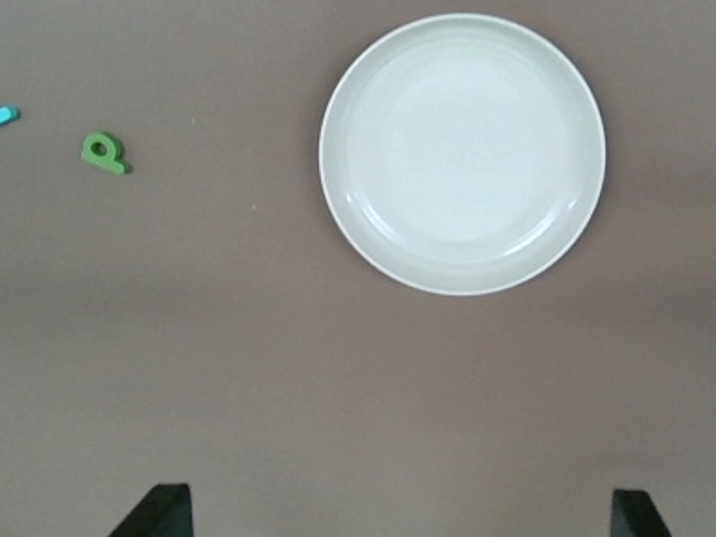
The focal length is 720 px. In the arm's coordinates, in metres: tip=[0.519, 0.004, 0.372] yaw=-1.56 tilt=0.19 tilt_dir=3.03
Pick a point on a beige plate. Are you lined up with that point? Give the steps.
Beige plate: pixel (460, 155)
Spot straight below the gripper: (446, 176)
Gap right in the image ≈ 0.010 m
Gap up in the image ≈ 0.016 m
Image right, in the arm's axes = (cos(yaw), sin(yaw)) = (cos(-1.56), sin(-1.56)) = (0.011, -1.000)
Image up, in the arm's axes = (-sin(yaw), cos(yaw)) = (1.000, 0.011)
Move = gap right · image right + gap up · image up = 0.010 · (0.011, -1.000) + 0.016 · (1.000, 0.011) = (0.016, -0.010) m
Goal = tip + move = (0.519, 0.004) + (0.016, -0.010) = (0.535, -0.006) m
Length of the move = √(0.016² + (-0.010)²) = 0.019 m
Lined up (within 0.02 m)? 0.019 < 0.02, so yes
